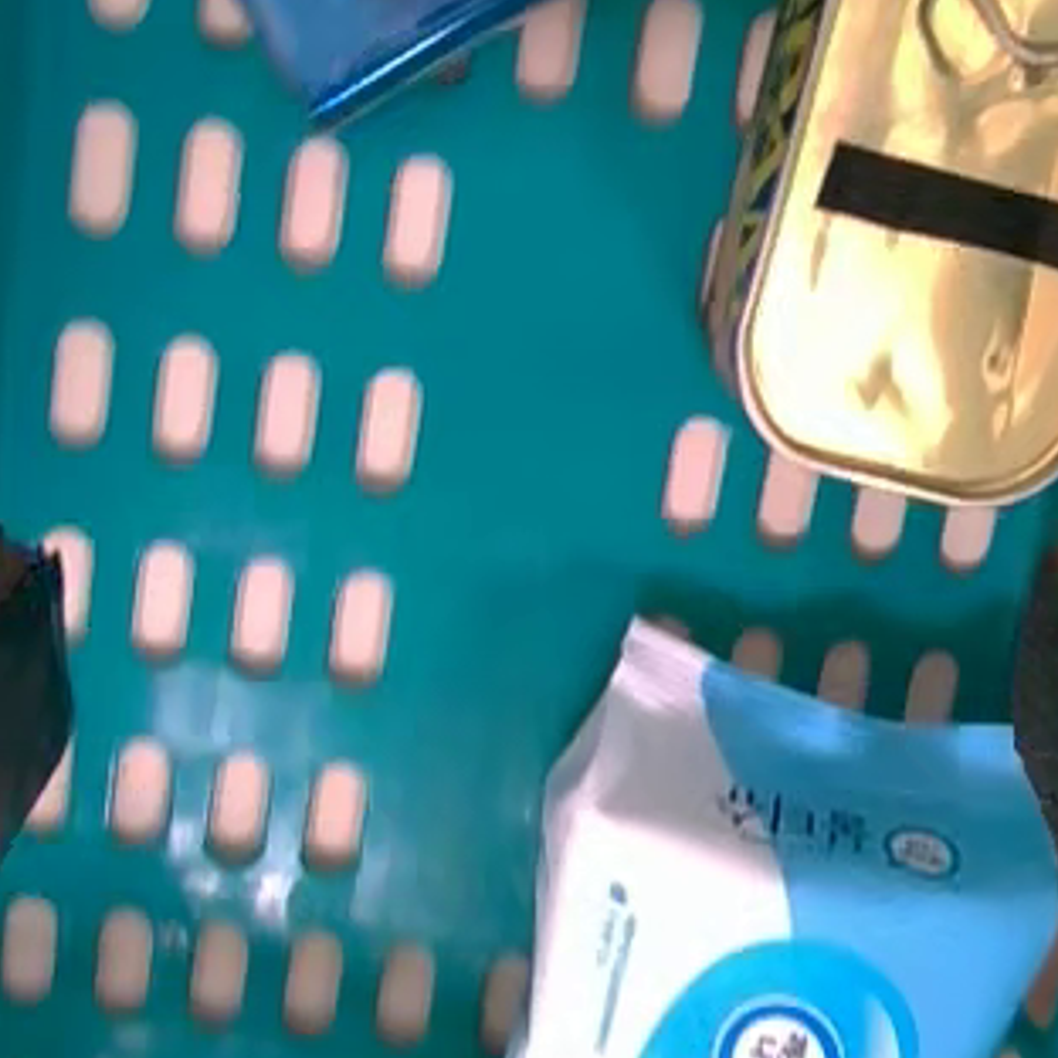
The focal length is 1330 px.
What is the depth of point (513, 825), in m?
0.253
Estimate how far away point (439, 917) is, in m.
0.255
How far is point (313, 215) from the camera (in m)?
0.231
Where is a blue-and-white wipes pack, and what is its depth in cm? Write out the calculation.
Pixel: (795, 896)
Edge pixels: (536, 948), (993, 1051)
Span in pixels = sqrt((993 - 536)^2 + (1051 - 948)^2) = 468 px
Actual span ≈ 7.4 cm
Distance = focal length * actual span / span in pixels = 1330 * 7.4 / 468 = 21.0 cm
